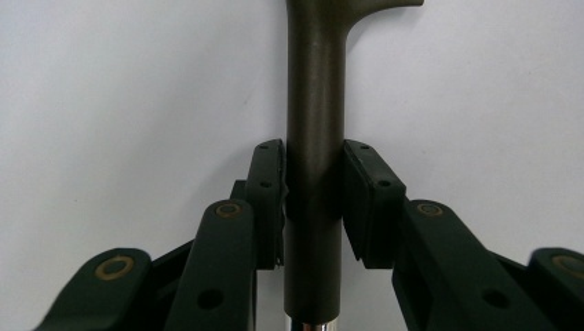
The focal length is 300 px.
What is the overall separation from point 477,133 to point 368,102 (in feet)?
0.142

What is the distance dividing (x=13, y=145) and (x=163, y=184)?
5.5 cm

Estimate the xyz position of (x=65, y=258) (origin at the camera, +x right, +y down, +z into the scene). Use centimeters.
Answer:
(-8.5, 3.5, 11.2)

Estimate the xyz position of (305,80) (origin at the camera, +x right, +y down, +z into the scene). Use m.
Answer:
(0.004, -0.024, 0.085)

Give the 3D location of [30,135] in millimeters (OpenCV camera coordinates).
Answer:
(-94, -11, 107)

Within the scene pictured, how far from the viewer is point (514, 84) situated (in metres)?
0.111

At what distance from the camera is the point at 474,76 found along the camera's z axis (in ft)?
0.360

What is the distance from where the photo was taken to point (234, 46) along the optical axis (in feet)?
0.348

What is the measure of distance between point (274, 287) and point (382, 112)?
78 mm

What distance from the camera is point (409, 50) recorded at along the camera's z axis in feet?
0.354

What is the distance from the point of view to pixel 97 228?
0.364 ft

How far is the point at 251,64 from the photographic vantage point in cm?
10.7

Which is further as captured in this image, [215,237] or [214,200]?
[214,200]

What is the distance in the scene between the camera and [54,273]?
0.368 feet

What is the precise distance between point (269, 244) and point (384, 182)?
1.27 inches

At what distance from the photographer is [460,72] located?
109 mm

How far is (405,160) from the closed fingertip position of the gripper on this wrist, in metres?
0.033

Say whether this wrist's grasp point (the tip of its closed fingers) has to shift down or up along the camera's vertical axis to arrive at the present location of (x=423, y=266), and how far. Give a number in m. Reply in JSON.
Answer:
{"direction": "down", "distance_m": 0.018}

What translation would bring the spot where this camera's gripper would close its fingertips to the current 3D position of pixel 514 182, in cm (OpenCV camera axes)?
(7.6, 0.5, 0.3)

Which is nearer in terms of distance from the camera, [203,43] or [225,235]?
[225,235]

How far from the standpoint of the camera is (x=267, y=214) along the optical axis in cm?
7.2

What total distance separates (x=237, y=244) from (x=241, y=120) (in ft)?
0.195

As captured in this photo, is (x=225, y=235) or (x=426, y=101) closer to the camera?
(x=225, y=235)

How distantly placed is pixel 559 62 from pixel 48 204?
0.197 m

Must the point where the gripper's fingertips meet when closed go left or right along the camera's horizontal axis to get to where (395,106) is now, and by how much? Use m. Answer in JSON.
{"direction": "right", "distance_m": 0.028}
